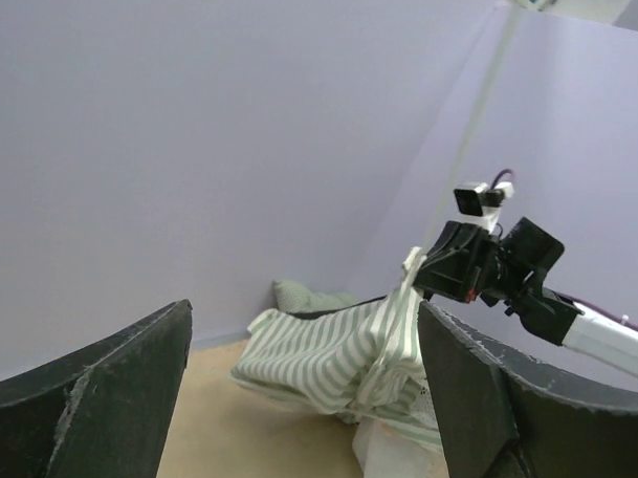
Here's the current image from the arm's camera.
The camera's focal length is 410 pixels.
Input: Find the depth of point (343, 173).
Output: 92.5 centimeters
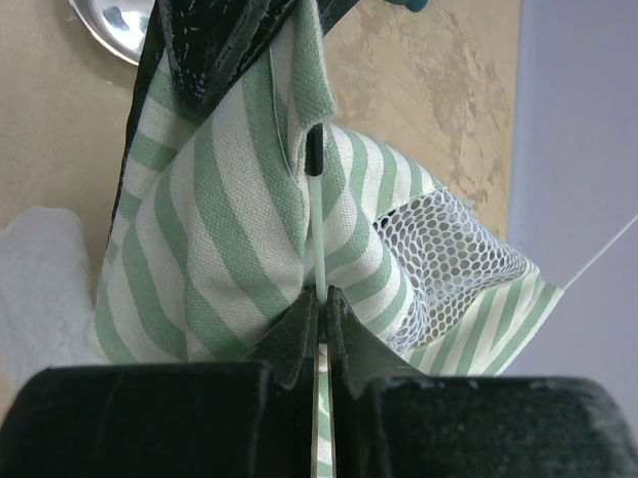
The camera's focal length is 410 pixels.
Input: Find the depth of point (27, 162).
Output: 29.2 centimeters
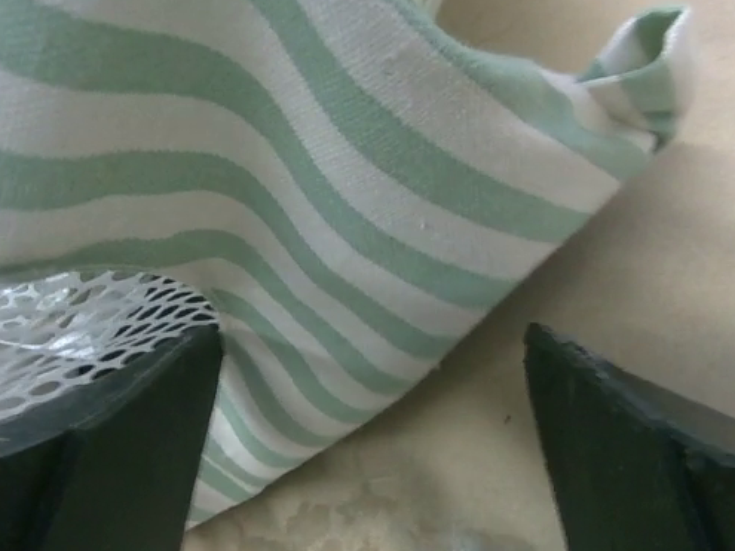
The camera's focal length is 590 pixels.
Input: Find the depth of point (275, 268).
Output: 12.6 centimeters
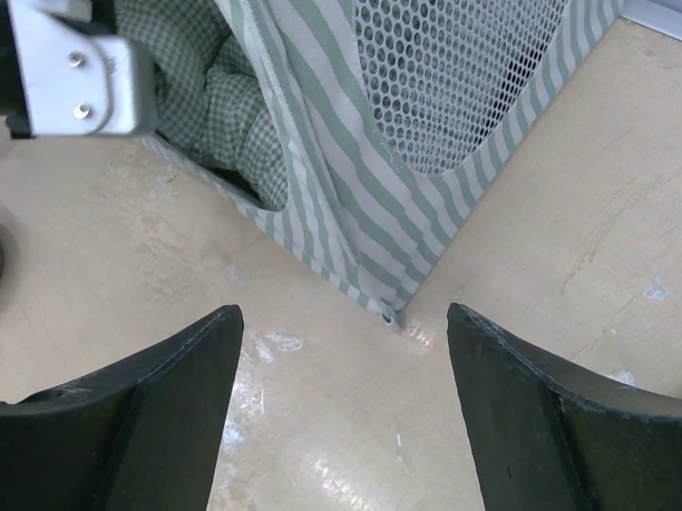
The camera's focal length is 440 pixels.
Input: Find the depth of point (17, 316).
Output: 43.4 centimeters
